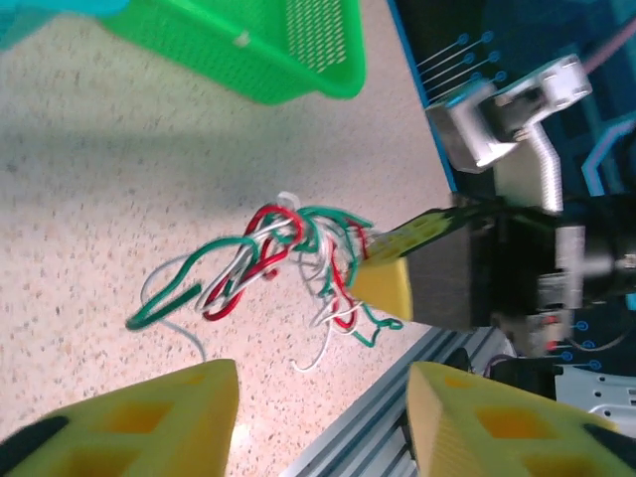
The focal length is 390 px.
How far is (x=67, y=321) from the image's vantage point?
0.24 meters

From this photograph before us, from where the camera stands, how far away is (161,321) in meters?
0.28

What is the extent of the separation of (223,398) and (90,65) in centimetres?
30.1

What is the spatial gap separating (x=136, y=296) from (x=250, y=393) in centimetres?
12.2

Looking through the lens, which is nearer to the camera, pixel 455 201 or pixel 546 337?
pixel 546 337

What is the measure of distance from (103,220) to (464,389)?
0.873 ft

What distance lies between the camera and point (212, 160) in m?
0.35

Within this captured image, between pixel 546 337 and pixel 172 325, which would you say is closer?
pixel 546 337

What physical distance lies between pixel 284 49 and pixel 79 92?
0.24m

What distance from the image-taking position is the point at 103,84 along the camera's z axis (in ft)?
0.95

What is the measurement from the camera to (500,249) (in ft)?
0.63

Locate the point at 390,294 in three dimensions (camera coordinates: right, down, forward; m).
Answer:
(0.037, 0.029, 0.197)

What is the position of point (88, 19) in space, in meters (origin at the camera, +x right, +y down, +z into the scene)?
(-0.176, -0.168, 0.293)

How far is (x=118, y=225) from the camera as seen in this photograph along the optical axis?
0.900 ft

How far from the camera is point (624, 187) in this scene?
59.5 cm

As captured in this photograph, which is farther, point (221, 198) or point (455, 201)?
point (221, 198)

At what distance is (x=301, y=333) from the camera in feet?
1.22
